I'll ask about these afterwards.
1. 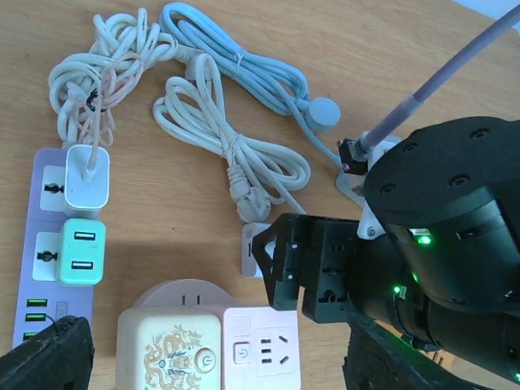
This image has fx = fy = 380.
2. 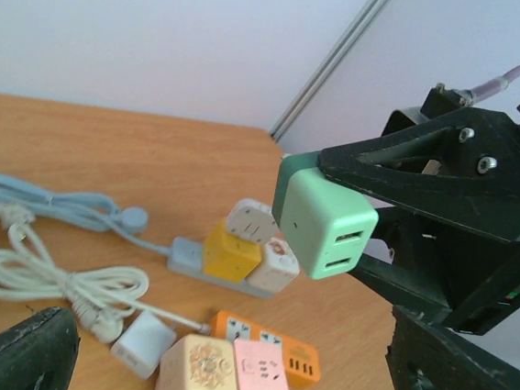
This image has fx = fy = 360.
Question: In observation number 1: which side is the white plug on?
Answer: Left

